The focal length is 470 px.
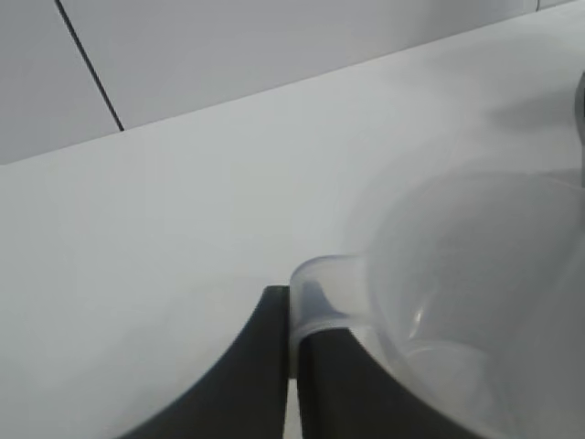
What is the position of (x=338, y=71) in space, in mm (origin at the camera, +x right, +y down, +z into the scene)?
(35, -116, 404)

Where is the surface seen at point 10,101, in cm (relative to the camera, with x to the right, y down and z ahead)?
(-20.6, -7.6, 34.2)

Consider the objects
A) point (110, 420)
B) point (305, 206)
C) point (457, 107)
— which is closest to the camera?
point (110, 420)

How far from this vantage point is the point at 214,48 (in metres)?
0.361

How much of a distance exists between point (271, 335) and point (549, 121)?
11.33 inches

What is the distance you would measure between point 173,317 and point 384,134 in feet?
0.606

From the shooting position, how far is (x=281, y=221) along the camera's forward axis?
0.918 feet

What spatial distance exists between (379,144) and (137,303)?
0.182 meters

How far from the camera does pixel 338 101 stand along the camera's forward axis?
369 millimetres

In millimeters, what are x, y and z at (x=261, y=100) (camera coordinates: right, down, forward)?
(-30, -88, 387)

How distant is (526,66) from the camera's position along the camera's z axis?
14.45 inches

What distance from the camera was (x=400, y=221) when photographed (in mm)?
265

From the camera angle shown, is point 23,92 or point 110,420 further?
point 23,92

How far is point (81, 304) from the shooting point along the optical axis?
0.842 feet

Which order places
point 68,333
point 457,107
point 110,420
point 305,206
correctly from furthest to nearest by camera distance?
point 457,107 > point 305,206 > point 68,333 > point 110,420

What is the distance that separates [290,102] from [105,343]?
226 millimetres

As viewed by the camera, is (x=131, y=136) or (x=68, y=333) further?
(x=131, y=136)

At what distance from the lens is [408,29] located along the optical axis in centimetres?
40.5

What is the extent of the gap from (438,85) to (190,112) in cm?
19.8

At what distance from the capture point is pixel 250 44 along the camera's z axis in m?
0.368

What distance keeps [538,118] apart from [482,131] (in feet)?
0.125

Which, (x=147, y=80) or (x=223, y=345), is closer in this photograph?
(x=223, y=345)

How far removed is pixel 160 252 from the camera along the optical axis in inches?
10.89
